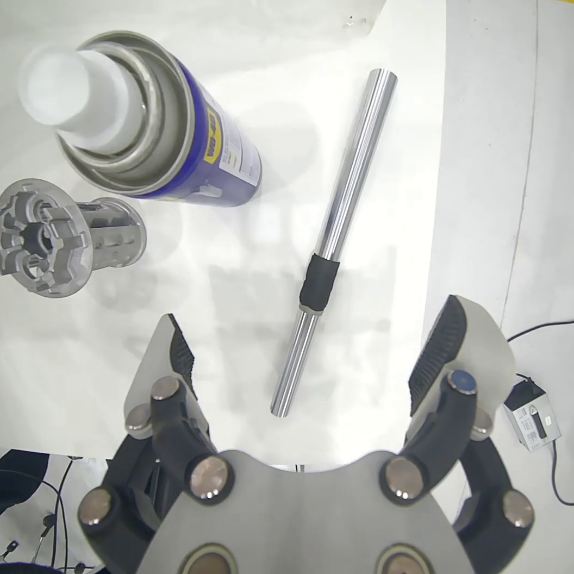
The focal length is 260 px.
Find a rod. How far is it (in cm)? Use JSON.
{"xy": [355, 173], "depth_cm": 15.4}
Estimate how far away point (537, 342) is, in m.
0.815
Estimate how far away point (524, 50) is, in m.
0.621
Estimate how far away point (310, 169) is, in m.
0.161
